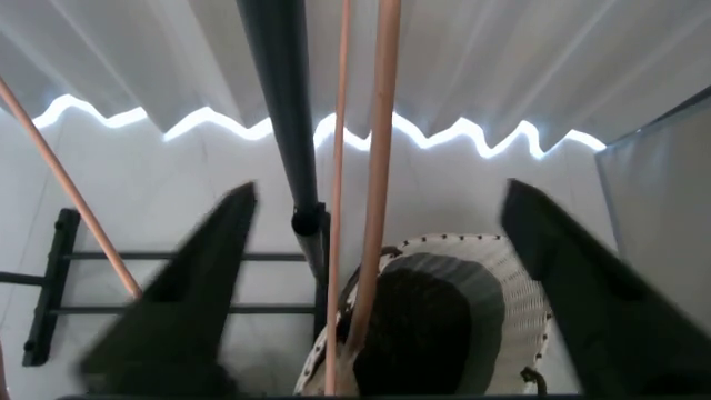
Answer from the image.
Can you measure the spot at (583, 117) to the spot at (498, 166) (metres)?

0.272 metres

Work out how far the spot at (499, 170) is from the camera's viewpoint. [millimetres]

1143 millimetres

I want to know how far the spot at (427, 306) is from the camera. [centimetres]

94.3 centimetres

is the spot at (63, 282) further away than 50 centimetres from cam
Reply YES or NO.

YES

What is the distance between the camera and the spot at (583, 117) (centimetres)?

104.0 centimetres

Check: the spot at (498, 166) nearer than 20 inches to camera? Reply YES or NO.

NO

